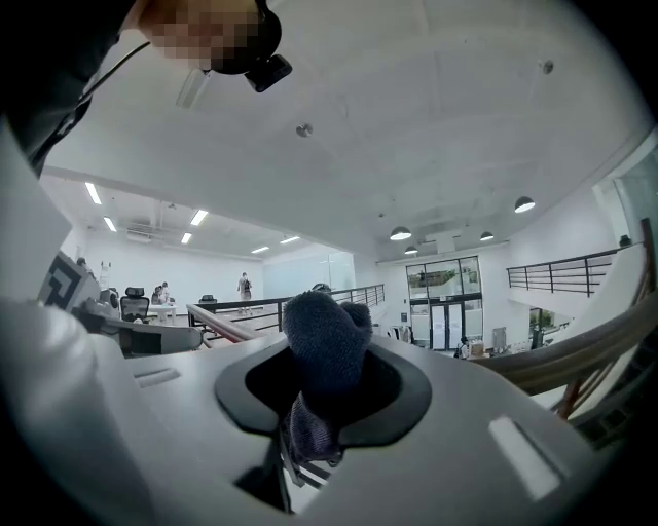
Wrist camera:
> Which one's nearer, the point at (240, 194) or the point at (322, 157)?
The point at (240, 194).
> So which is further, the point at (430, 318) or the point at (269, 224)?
The point at (430, 318).
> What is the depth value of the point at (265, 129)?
~1.72 m.
